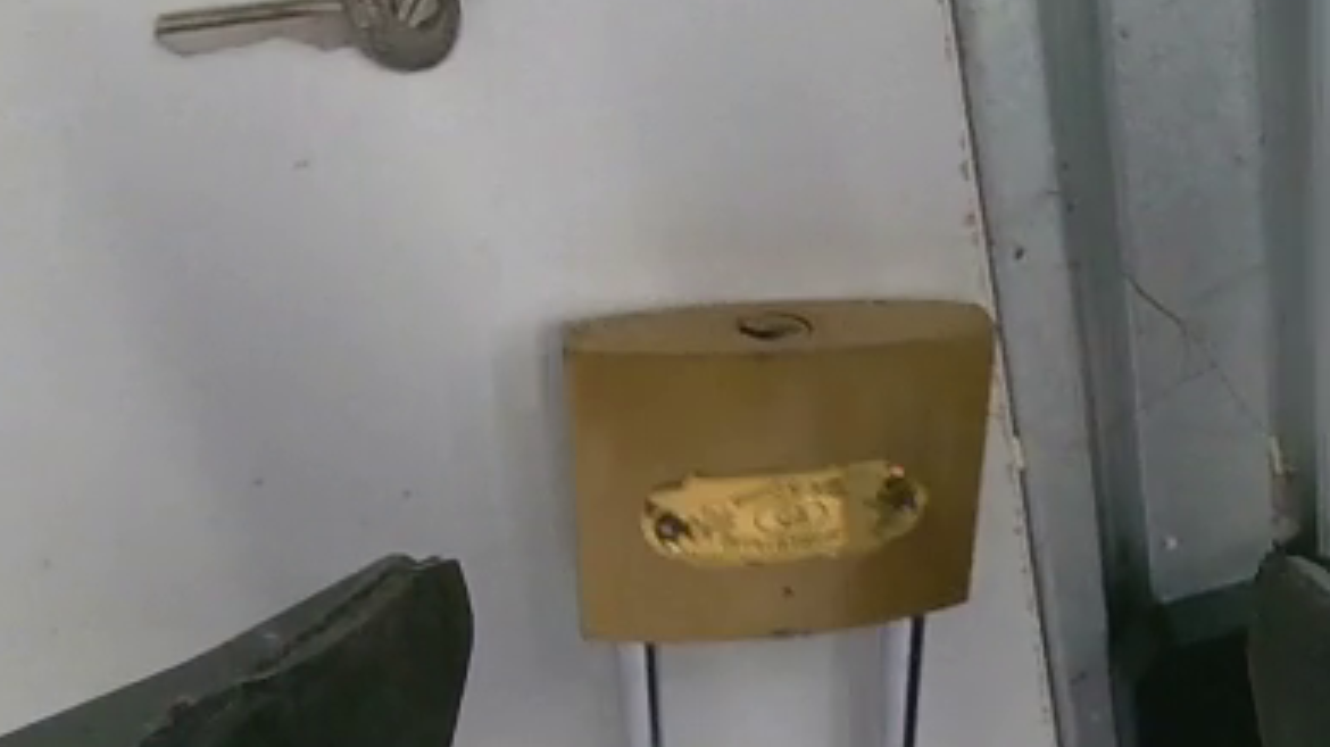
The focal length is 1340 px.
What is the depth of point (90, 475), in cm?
17.7
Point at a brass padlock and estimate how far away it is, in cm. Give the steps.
Position in the image: (775, 472)
Edges: (586, 627), (927, 616)
Size in the image = sqrt((927 - 586)^2 + (627 - 616)^2) = 341 px
Physical size ≈ 4.7 cm
Depth = focal length * physical size / size in the image = 1340 * 4.7 / 341 = 18.5 cm
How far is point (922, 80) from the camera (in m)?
0.172
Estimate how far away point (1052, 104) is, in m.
0.179
